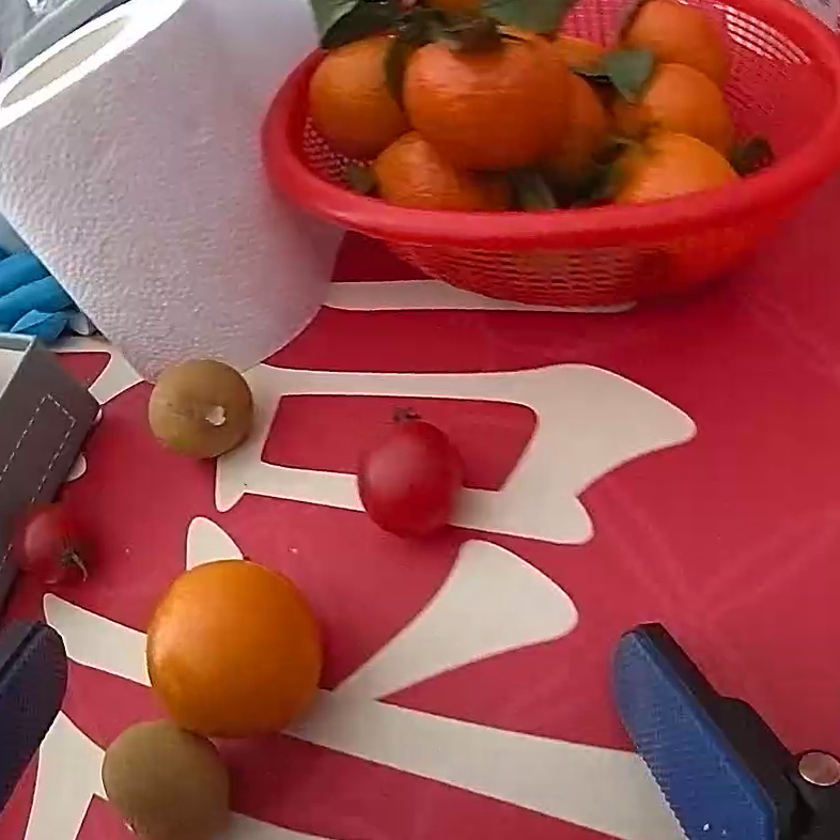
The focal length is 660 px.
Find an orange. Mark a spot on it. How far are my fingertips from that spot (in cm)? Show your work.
Where the fingertips would meet: at (341, 618), depth ≈ 12.9 cm
Orange: at (231, 642), depth ≈ 11.2 cm
Ahead = object depth - fingertip depth = 11.2 - 12.9 = -1.7 cm
Right of the fingertips ≈ -2.0 cm
Down from the fingertips ≈ 0.0 cm
Straight-line distance = √(ahead² + right² + down²) = √((-1.7)² + (-2.0)² + 0.0²) = 2.6 cm
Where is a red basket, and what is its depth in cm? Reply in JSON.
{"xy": [795, 88], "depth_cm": 13.8}
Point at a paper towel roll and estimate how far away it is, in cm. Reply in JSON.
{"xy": [118, 151], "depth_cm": 13.6}
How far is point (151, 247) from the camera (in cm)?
15.7
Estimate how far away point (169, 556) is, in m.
0.166
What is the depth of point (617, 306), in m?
0.158
